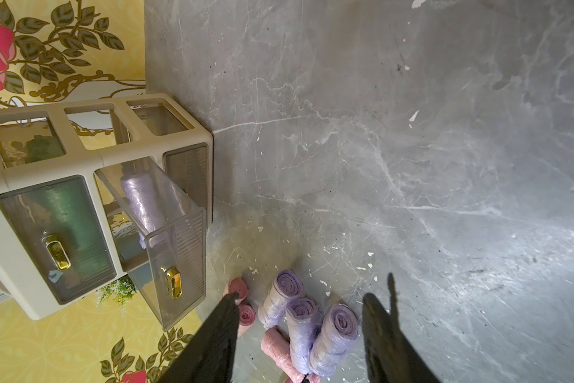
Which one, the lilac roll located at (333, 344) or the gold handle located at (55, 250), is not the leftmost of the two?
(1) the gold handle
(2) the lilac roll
2

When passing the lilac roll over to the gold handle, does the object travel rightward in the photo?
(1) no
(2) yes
1

